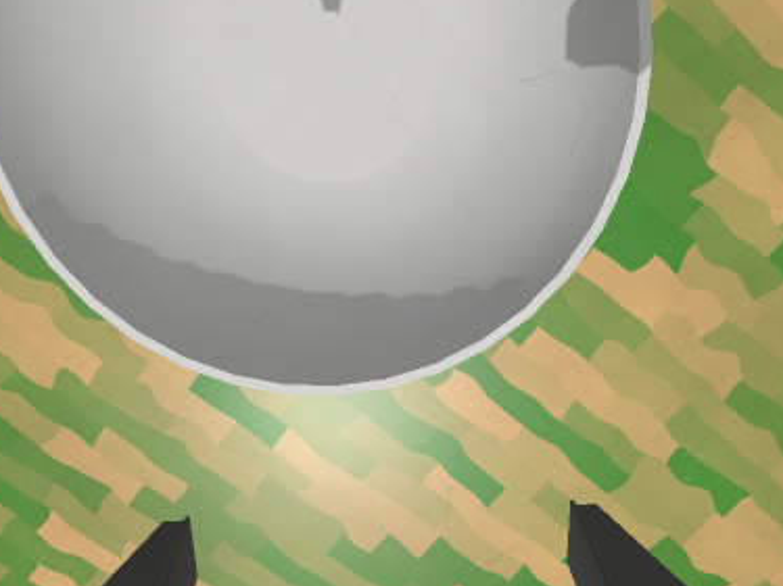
How much should the hand move in the plane at right angles to the fingers to point right at the bowl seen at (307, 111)?
=> 20 mm left, 48 mm up
